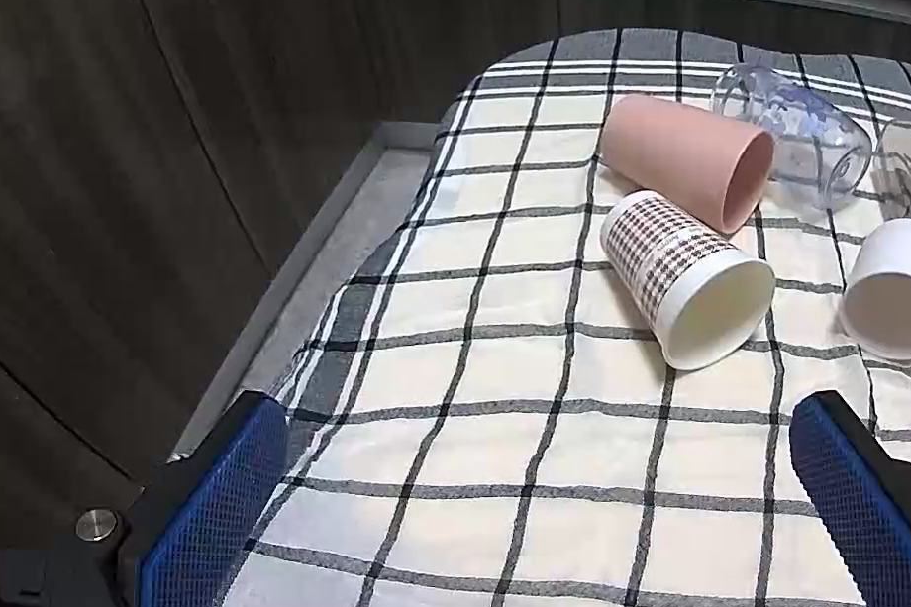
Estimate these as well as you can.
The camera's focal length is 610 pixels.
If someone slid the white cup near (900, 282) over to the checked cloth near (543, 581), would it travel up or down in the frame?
down
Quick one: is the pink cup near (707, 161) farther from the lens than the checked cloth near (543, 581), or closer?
farther
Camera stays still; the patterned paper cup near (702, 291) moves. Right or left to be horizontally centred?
left
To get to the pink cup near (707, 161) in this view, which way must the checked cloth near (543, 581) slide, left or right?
right
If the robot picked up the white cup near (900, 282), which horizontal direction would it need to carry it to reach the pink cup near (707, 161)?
left
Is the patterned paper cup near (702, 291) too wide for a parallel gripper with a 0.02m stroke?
Yes
